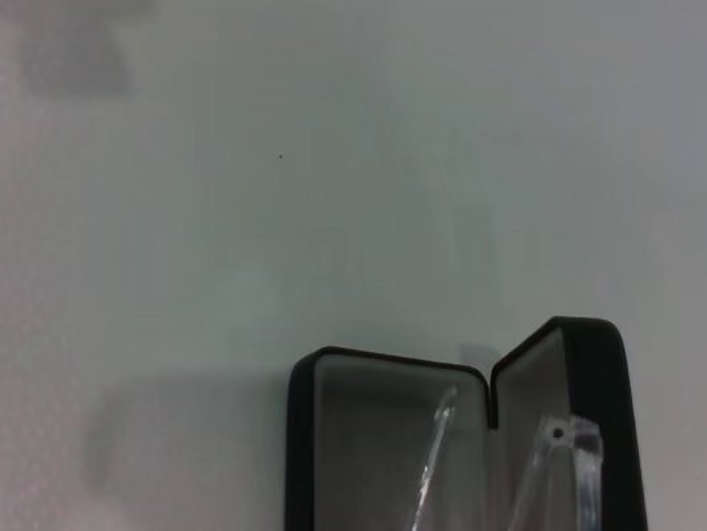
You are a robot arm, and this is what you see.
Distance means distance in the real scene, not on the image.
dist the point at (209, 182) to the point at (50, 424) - 8.5 centimetres
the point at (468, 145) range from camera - 30.5 centimetres
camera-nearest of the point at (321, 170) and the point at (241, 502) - the point at (241, 502)
